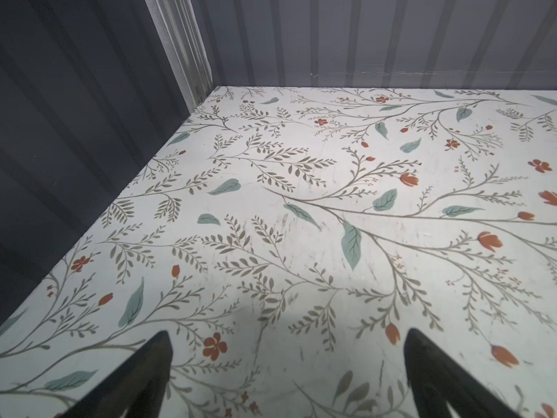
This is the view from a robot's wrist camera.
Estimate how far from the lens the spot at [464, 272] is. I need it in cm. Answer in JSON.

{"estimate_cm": 15.3}

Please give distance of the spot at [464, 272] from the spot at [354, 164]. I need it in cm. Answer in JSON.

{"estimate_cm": 12.4}

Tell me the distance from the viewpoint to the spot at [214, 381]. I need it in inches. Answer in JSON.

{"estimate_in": 5.3}

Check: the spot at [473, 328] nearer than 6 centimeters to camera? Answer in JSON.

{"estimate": false}

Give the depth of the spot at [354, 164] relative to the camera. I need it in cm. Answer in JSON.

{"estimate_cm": 23.2}

